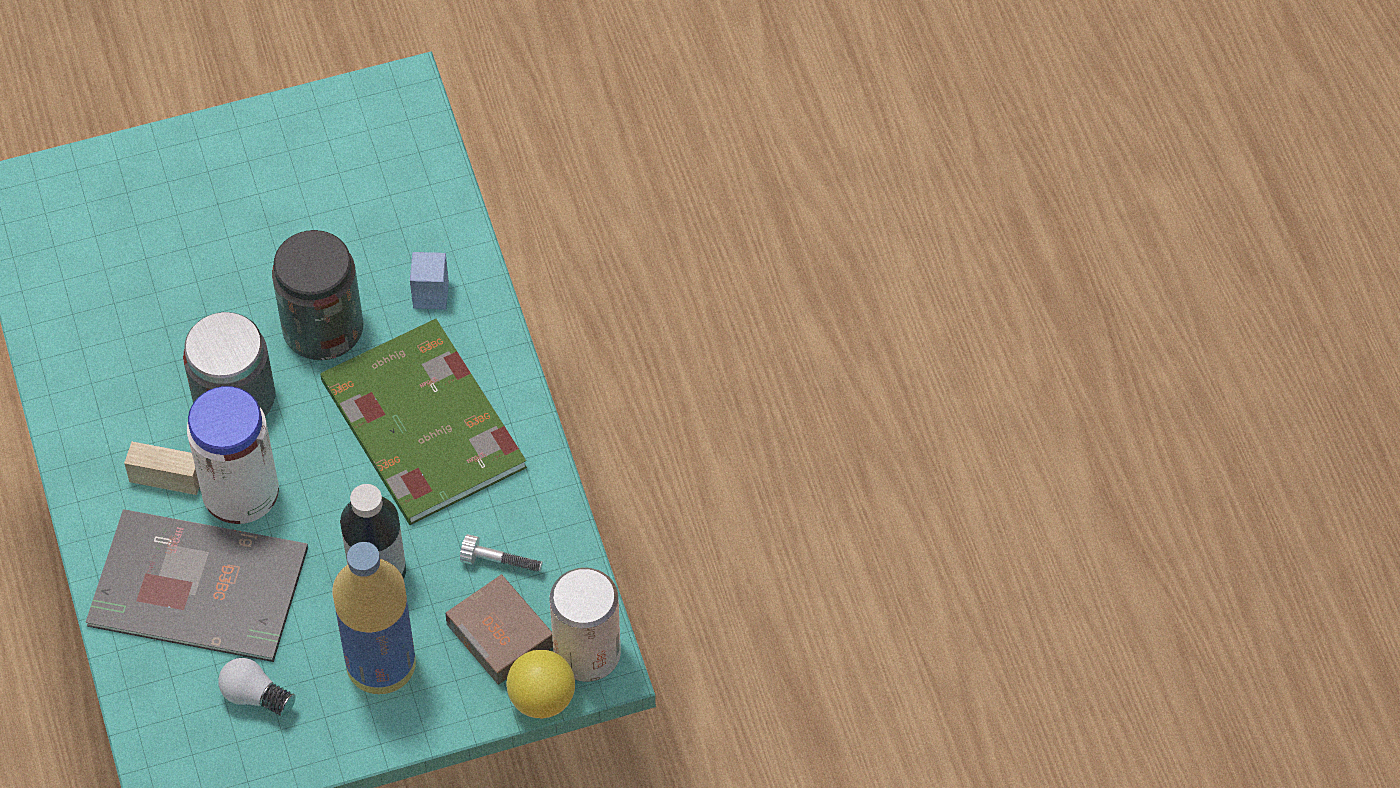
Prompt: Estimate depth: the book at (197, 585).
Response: 3.64 meters

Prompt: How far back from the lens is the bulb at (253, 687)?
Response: 3.55 meters

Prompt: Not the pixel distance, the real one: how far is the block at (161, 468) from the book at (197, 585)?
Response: 0.13 meters

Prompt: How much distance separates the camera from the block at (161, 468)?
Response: 3.68 meters

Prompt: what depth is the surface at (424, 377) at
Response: 3.76 meters

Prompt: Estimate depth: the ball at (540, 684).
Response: 3.53 meters

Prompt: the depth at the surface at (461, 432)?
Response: 3.73 meters

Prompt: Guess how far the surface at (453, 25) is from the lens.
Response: 4.82 meters

